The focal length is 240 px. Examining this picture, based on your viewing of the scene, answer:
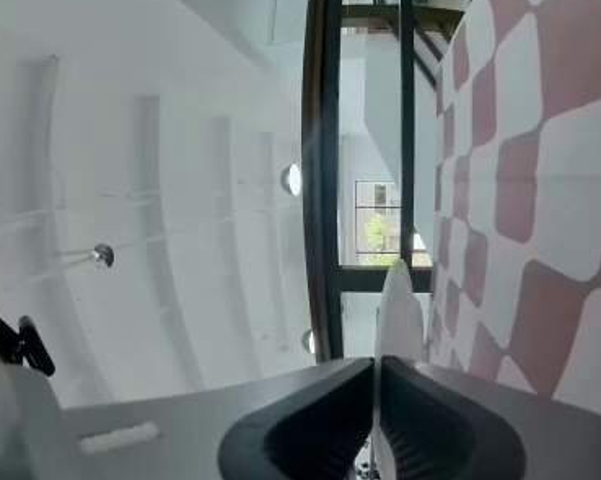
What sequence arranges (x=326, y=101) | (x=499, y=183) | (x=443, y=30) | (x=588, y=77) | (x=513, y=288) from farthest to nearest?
(x=443, y=30) > (x=326, y=101) > (x=499, y=183) > (x=513, y=288) > (x=588, y=77)

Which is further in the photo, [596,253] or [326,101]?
[326,101]

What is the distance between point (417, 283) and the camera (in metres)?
0.563

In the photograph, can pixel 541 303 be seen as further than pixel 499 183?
No

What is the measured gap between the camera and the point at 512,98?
13.9 centimetres

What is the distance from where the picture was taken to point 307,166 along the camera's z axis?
59.7 cm

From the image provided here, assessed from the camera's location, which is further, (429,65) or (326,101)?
(429,65)

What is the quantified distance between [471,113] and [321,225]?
0.422 metres

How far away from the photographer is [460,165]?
290 millimetres

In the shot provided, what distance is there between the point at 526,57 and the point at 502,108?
0.056m

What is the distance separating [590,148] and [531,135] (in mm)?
63

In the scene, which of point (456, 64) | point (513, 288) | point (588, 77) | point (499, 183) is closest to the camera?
point (588, 77)

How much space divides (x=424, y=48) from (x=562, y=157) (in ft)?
7.852

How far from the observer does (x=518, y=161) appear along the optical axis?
13.9cm

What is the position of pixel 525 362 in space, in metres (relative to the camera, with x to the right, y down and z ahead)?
(0.161, 0.096, 0.122)

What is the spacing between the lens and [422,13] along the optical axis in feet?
5.124

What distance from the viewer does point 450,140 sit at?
33.3cm

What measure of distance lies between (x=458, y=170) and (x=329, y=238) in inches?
14.28

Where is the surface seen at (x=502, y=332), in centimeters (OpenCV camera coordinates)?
(17.5, 8.7, 16.3)

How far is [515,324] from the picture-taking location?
0.142 metres

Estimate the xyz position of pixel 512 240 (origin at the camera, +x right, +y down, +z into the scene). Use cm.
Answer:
(17.2, -0.1, 15.4)

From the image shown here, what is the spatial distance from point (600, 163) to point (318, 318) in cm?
66.1

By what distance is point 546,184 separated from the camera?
0.106 meters
